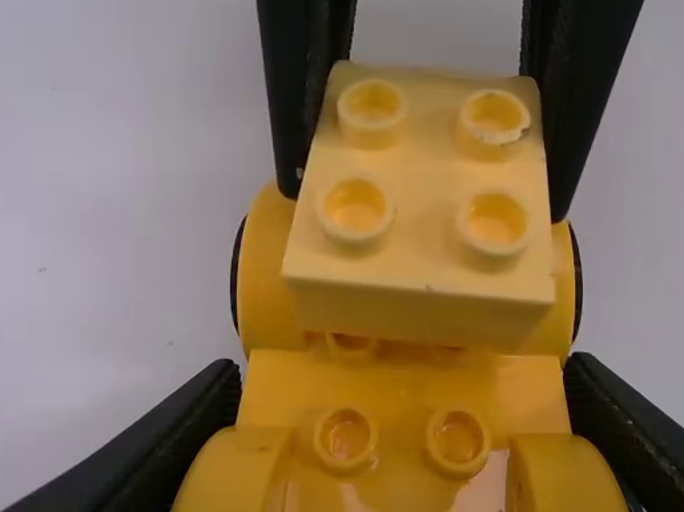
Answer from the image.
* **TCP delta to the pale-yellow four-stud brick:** right: 0 cm; up: 4 cm; back: 0 cm
